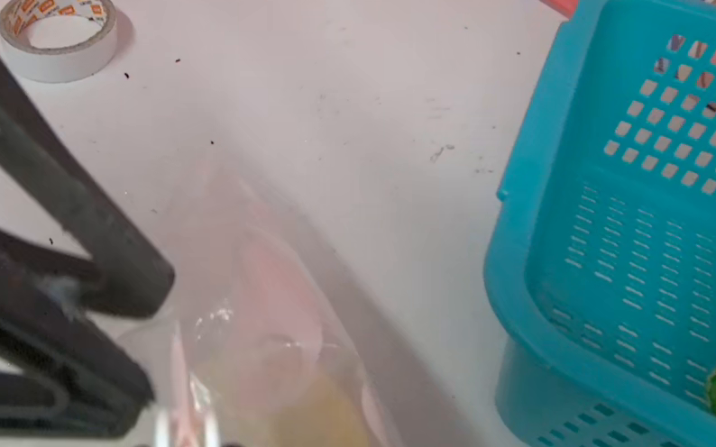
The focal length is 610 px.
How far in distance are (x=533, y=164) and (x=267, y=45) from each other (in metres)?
0.256

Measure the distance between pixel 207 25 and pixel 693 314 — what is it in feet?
1.179

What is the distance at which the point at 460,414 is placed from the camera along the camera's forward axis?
33.0 centimetres

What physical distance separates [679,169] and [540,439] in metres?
0.206

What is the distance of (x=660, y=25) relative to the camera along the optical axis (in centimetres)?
40.3

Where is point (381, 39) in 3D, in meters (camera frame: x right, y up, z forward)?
(0.017, 0.142, 0.511)

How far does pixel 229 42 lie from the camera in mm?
469

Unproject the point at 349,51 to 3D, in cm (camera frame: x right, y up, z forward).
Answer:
(-0.9, 12.9, 49.0)

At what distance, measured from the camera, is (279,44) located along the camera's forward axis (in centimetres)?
47.9

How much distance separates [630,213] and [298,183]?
0.204 meters

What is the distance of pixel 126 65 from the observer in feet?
1.403

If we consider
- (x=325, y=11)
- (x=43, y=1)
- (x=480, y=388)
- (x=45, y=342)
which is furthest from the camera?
(x=325, y=11)

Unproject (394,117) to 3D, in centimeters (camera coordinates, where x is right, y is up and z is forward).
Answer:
(2.2, 7.2, 45.4)

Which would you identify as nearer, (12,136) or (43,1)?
(12,136)

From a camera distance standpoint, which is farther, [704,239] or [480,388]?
[704,239]

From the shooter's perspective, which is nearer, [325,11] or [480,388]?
[480,388]

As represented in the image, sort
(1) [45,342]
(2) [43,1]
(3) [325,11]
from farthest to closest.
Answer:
(3) [325,11], (2) [43,1], (1) [45,342]

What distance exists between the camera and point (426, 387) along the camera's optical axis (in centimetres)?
33.4

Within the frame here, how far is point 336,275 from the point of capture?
360mm

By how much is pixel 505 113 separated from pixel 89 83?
0.999ft

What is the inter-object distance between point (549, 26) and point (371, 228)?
286 millimetres

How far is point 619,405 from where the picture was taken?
0.780 ft

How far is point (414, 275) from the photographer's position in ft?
1.220
